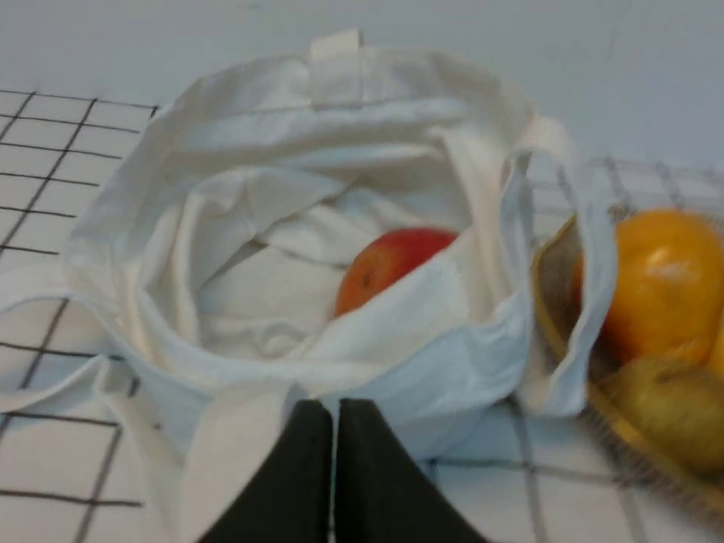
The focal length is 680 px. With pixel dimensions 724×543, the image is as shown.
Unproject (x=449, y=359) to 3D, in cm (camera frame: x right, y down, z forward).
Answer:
(3.1, 3.1, 24.3)

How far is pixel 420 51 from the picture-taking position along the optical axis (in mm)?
309

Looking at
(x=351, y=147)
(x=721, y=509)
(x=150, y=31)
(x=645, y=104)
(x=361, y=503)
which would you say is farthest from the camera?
(x=645, y=104)

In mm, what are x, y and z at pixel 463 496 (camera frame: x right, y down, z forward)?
(44, 98, 299)

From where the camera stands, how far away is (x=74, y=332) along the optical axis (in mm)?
321

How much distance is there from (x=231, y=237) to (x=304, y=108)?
0.085 meters

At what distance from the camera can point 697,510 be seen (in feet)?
1.030

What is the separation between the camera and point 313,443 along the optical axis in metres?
0.096

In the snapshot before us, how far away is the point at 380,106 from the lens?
32.8cm

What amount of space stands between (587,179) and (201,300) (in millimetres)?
196

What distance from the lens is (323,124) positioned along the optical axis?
332mm

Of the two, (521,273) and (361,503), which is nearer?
(361,503)

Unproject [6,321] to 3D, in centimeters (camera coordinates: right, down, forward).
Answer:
(-17.0, 2.4, 31.8)

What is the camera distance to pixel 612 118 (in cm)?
58.6

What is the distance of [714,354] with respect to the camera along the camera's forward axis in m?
0.369

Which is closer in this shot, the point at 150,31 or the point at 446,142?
the point at 446,142

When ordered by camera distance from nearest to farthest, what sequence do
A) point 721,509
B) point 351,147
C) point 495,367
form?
point 495,367
point 721,509
point 351,147

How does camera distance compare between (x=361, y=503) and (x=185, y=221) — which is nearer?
(x=361, y=503)

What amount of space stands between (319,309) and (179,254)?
0.091 m

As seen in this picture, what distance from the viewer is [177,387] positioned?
226mm

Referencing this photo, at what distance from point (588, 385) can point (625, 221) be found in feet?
0.361

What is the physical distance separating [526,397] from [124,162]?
21.1 cm

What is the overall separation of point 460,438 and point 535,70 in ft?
1.167
